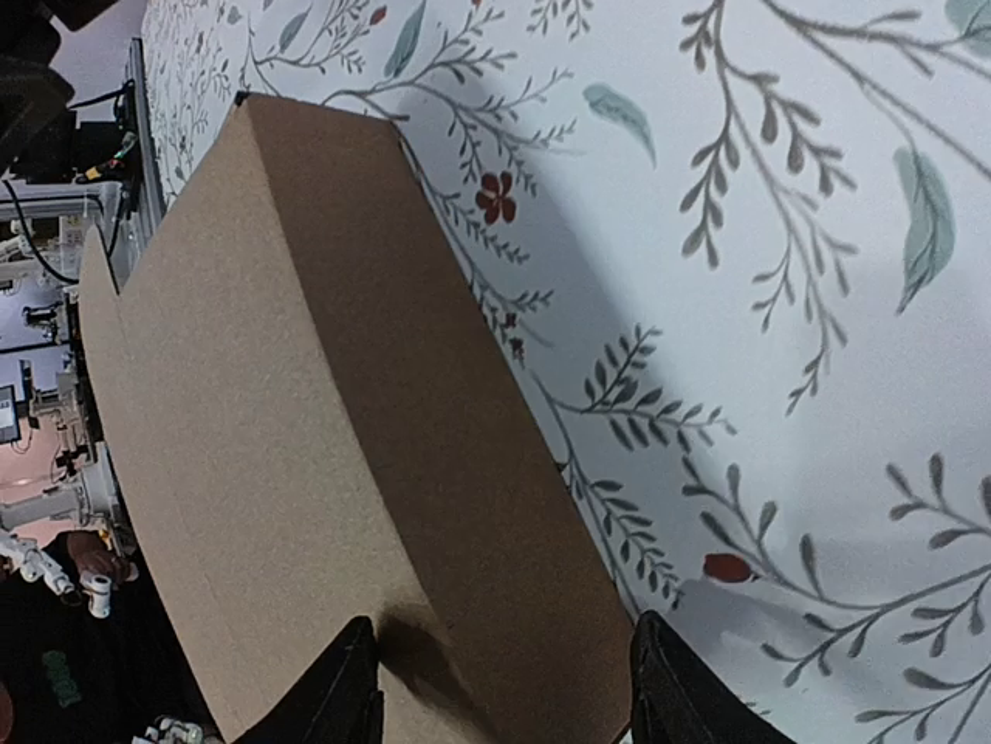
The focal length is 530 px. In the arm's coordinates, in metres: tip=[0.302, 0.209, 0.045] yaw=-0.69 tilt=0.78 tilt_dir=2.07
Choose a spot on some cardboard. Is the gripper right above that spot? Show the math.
Cardboard: pixel (329, 450)
Spot straight below the gripper: (504, 641)
Error right in the image ≈ -0.031 m
Error up in the image ≈ 0.036 m
Image right, in the arm's axes = (cos(yaw), sin(yaw)) = (cos(-0.69), sin(-0.69)) = (0.771, -0.637)
Image up, in the arm's axes = (-sin(yaw), cos(yaw)) = (0.637, 0.771)
Move = error right × image right + error up × image up = -0.031 × (0.771, -0.637) + 0.036 × (0.637, 0.771) = (-0.001, 0.048) m
Goal = tip + move = (0.302, 0.209) + (-0.001, 0.048) = (0.301, 0.257) m
Length of the move = √((-0.001)² + 0.048²) = 0.048 m
Lined up (within 0.02 m)? 0.048 ≥ 0.02, so no
